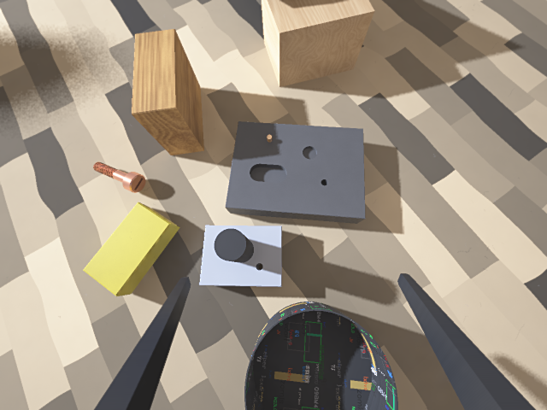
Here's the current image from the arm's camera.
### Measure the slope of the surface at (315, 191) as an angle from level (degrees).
0°

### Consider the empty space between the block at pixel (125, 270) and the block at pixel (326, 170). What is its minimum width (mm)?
58 millimetres

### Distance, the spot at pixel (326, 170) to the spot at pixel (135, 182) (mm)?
213 millimetres

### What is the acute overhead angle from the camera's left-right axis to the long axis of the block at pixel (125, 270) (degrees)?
58°

